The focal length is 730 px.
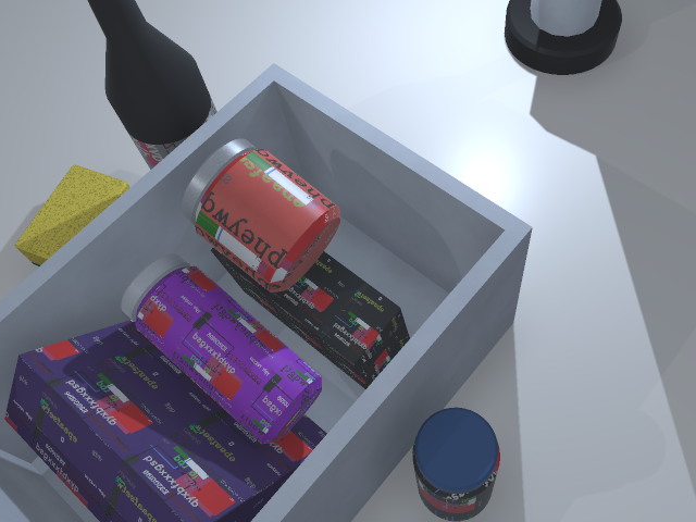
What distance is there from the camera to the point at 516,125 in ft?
2.507

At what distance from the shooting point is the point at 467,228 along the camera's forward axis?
21.79 inches

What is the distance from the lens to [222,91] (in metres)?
0.834

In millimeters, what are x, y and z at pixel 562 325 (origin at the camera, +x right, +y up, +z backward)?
(195, -59, -652)

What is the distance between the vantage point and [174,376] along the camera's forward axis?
22.59 inches

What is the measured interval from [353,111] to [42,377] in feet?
1.405

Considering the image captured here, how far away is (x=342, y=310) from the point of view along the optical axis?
1.900ft

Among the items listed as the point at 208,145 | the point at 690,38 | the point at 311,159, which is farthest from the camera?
the point at 690,38

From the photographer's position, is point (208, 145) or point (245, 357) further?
point (208, 145)

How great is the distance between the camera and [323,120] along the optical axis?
59.3cm

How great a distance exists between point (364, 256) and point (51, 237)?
0.301 m

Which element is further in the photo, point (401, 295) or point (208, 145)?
point (401, 295)

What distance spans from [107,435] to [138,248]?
0.158 meters

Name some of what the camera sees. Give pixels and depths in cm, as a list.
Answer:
- jar (259,213): 52.5 cm
- box (145,433): 51.4 cm

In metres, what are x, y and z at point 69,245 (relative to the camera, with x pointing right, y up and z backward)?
(-0.205, 0.012, -0.550)

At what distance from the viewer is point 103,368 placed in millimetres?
554

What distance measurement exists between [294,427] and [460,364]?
5.54 inches

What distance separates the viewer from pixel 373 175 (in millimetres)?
603
